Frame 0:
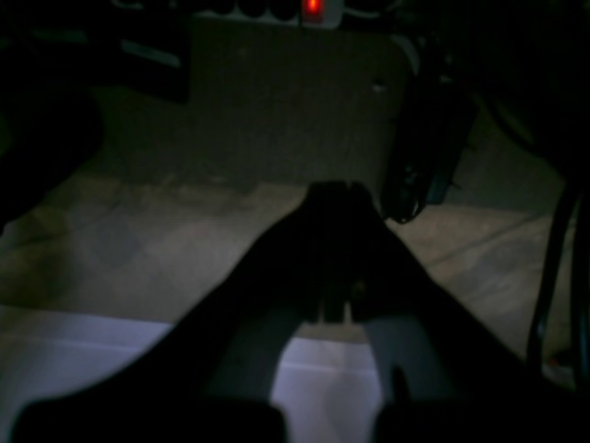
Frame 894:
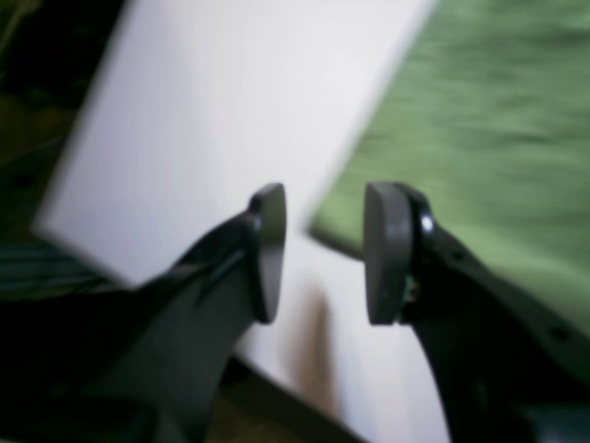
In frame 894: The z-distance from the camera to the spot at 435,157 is 17.1 centimeters.
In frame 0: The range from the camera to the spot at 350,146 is 60.9 centimeters.
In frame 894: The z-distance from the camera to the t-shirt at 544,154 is 15.6 centimeters.
